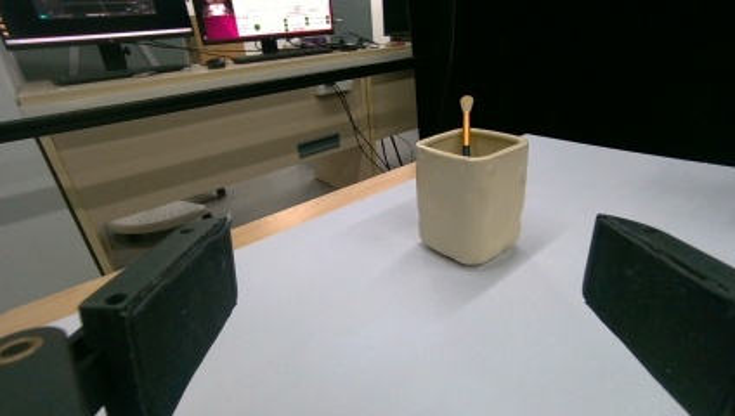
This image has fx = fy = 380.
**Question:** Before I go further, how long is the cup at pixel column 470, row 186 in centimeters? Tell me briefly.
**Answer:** around 14 centimeters

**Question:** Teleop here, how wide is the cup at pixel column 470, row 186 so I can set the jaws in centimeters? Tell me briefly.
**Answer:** Probably around 10 centimeters.

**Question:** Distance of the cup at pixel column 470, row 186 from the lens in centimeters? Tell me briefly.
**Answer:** 31 centimeters or so.

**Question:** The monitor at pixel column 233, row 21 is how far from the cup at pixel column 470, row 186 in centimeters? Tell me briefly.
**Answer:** My estimate is 164 centimeters.

